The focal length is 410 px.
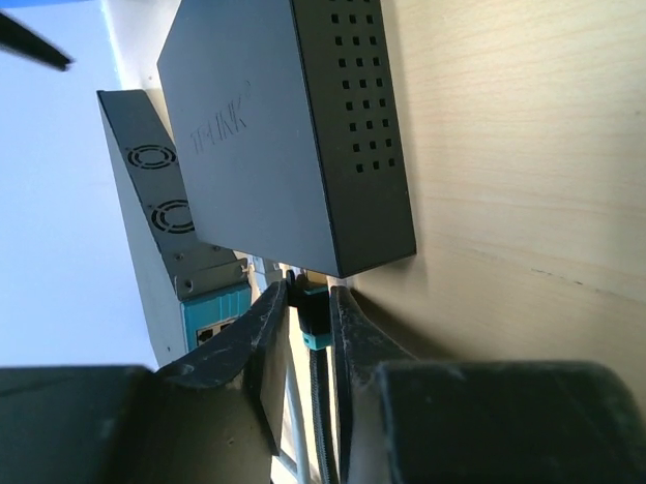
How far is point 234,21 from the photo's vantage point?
0.116 meters

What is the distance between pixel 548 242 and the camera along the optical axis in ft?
0.253

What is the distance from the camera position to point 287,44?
0.308ft

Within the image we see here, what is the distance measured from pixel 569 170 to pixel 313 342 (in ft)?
0.284

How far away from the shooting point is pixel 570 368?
0.035 metres

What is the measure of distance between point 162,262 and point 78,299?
17.75 inches

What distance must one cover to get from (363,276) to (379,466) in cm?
10.9

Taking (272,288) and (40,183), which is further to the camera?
(40,183)

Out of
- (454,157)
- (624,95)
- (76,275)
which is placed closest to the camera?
(624,95)

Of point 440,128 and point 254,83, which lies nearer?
point 440,128

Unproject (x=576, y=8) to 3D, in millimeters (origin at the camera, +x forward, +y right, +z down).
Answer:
(64, 40, -37)

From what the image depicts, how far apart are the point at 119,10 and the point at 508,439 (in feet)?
1.764

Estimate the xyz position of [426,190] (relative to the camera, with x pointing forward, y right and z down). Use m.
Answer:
(0.103, 0.026, -0.013)

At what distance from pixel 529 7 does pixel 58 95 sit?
63.1 centimetres

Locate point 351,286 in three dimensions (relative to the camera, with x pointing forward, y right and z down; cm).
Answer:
(14.6, 1.0, 1.6)

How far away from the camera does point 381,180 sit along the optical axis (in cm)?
10.3

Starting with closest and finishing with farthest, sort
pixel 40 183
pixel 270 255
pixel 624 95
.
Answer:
1. pixel 624 95
2. pixel 270 255
3. pixel 40 183

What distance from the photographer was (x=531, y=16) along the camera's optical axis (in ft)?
0.230

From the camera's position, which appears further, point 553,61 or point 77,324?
point 77,324

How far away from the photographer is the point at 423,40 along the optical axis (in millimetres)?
92

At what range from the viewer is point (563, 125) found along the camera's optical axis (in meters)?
0.070

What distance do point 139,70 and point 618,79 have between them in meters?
0.456

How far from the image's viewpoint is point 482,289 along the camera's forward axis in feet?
0.308
